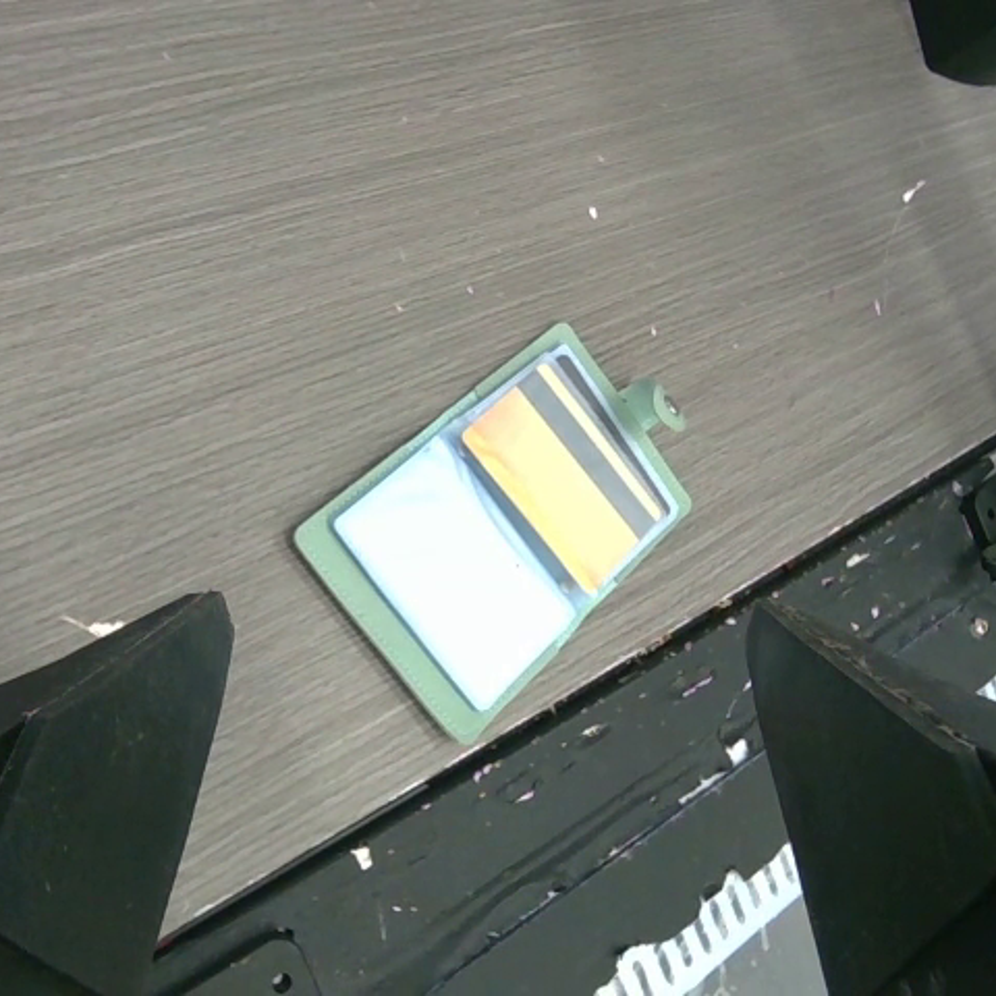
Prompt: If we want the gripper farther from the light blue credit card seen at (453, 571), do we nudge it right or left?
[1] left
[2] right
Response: [2]

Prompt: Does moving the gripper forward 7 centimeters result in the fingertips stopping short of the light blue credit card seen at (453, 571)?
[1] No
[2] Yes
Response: [2]

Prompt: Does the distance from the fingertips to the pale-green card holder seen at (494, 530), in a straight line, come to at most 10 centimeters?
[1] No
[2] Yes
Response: [1]

